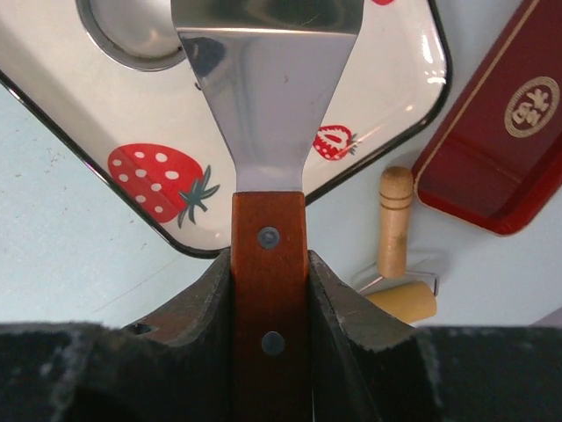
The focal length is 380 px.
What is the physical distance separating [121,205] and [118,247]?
0.041m

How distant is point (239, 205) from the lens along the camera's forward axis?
113mm

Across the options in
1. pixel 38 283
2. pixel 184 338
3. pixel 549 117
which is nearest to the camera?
pixel 184 338

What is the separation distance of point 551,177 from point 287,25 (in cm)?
40.6

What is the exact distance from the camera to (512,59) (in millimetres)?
321

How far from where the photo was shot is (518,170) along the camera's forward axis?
15.24 inches

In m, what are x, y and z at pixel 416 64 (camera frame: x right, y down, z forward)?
(0.107, -0.116, 0.301)

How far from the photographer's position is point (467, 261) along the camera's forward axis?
17.49 inches

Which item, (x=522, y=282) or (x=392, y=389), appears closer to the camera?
(x=392, y=389)

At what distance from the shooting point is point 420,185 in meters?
0.366

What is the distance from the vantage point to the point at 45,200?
0.930 ft

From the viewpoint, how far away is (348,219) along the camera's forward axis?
368mm

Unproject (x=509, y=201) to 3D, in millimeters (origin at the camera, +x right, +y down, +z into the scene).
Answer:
(243, -10, 405)

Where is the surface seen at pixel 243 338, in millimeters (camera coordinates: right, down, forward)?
(-10, 35, 104)

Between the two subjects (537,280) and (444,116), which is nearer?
(444,116)

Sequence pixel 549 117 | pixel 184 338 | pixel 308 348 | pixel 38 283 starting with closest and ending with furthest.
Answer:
pixel 184 338, pixel 308 348, pixel 38 283, pixel 549 117

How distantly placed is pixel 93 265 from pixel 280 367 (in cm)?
27.4

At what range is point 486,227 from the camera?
40.5cm

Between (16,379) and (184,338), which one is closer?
(16,379)

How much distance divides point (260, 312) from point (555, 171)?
408mm

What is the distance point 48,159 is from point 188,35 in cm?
22.9

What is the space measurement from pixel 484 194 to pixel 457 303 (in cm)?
16.0

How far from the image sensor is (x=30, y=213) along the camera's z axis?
11.24 inches
